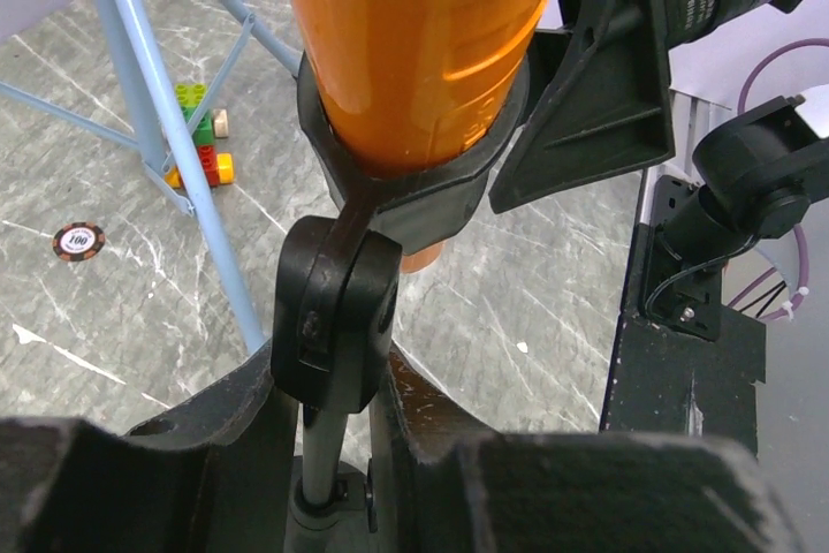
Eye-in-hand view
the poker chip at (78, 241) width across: 4.1 cm
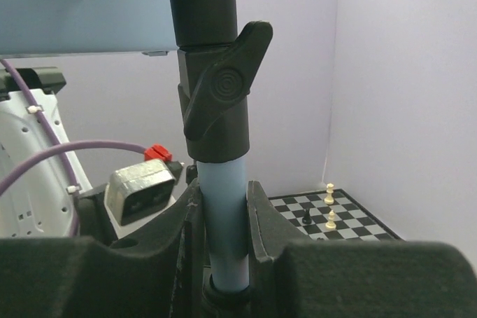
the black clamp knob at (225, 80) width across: 1.5 cm
